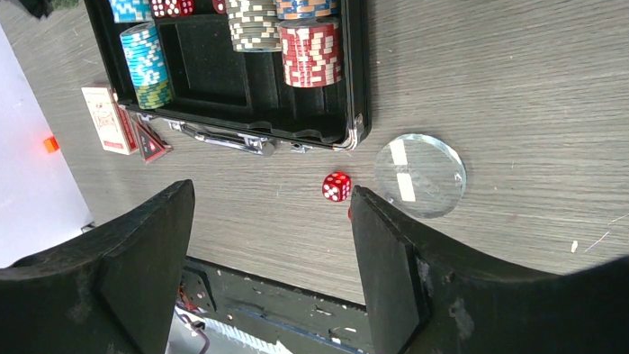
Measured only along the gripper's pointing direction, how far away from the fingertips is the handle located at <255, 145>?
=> roughly 12.6 centimetres
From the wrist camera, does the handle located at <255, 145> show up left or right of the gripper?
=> left
